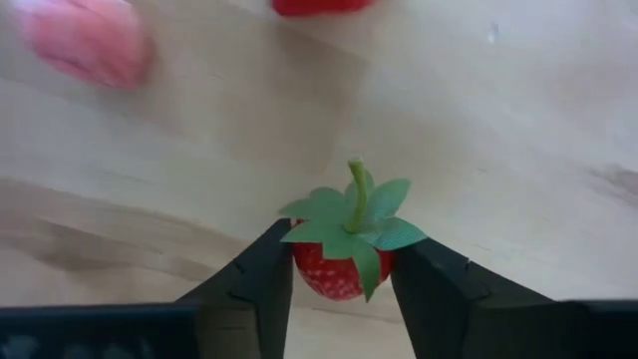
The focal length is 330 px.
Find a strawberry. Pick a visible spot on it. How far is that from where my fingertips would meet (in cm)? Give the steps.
Where the fingertips would meet: at (349, 235), depth ≈ 10.9 cm
Strawberry: at (346, 234), depth ≈ 9.3 cm
Ahead = object depth - fingertip depth = 9.3 - 10.9 = -1.6 cm
Right of the fingertips ≈ -0.2 cm
Down from the fingertips ≈ -0.3 cm
Straight-line distance = sqrt(ahead^2 + right^2 + down^2) = sqrt((-1.6)^2 + (-0.2)^2 + (-0.3)^2) = 1.6 cm
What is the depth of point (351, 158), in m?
0.112
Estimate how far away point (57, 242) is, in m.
0.115
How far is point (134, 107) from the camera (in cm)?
10.2
